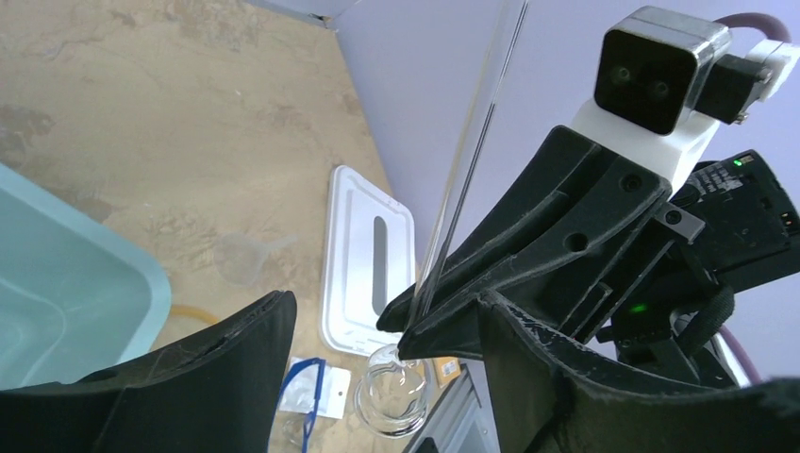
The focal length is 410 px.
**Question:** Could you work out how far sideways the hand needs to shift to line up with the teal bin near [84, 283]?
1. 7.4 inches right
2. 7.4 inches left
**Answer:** 2

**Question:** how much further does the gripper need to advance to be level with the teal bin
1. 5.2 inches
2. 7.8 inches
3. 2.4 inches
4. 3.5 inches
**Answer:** 3

